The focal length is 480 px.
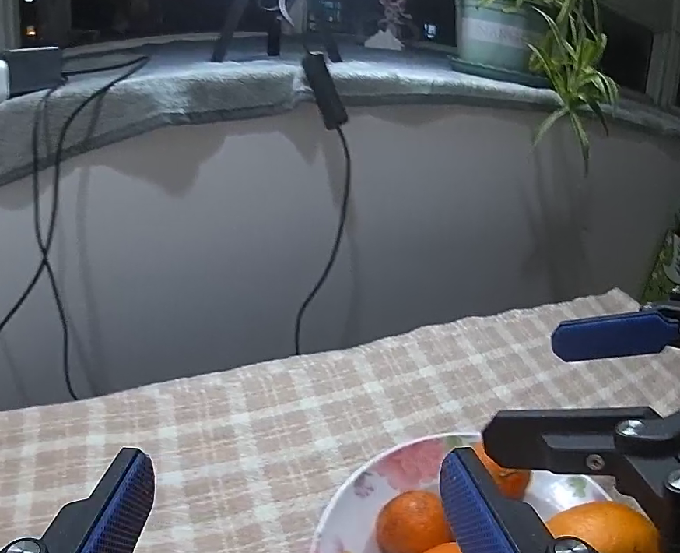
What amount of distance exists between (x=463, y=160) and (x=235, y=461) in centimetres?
39.2

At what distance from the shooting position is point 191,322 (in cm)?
47.4

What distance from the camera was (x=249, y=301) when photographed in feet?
1.61

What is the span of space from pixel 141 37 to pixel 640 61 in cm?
181.9

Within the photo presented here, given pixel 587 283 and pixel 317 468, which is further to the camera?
pixel 587 283

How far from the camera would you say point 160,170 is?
0.39m

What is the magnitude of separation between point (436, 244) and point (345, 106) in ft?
0.68

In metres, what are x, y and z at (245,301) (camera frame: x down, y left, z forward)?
(0.026, 0.098, 0.489)

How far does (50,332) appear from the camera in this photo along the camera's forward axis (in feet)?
1.35

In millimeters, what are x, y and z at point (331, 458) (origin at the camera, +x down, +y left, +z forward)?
(111, 4, 279)

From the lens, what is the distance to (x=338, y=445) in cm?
28.9

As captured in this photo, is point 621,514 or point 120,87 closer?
point 621,514

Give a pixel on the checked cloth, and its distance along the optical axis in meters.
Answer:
(228, 432), 0.288 meters

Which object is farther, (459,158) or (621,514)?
(459,158)

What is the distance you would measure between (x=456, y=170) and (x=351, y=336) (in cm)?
22.9

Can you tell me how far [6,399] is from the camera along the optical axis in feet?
1.38

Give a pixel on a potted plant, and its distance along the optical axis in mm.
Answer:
[523,6], 484 mm

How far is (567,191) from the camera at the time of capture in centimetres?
59.7

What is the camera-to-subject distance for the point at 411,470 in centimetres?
24.5
